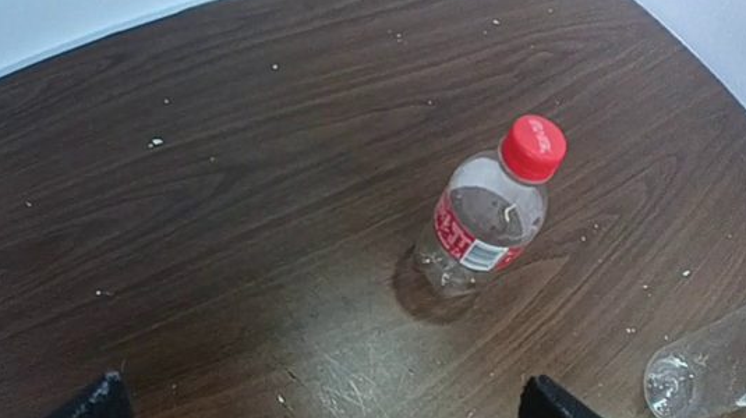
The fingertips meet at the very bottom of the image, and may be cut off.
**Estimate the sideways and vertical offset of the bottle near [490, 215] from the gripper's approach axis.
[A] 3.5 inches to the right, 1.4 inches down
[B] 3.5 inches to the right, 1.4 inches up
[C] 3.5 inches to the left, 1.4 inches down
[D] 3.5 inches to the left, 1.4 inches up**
A

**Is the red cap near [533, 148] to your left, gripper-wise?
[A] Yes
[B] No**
B

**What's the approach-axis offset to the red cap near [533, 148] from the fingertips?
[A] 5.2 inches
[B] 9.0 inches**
A

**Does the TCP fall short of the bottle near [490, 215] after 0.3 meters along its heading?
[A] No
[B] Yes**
A

